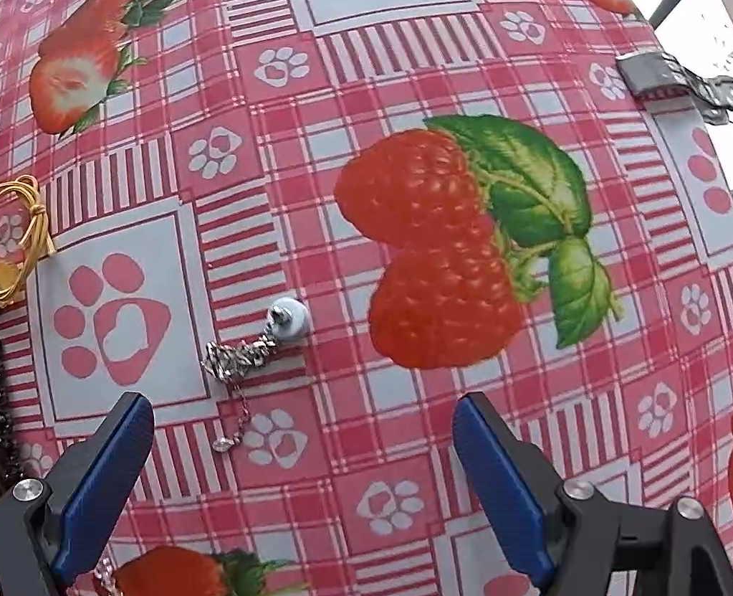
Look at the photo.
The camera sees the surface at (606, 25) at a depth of 15.1 centimetres.
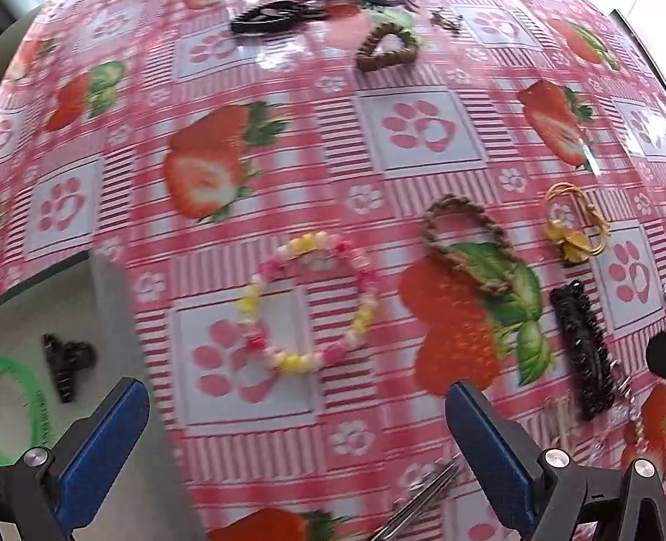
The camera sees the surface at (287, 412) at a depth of 16.6 centimetres.
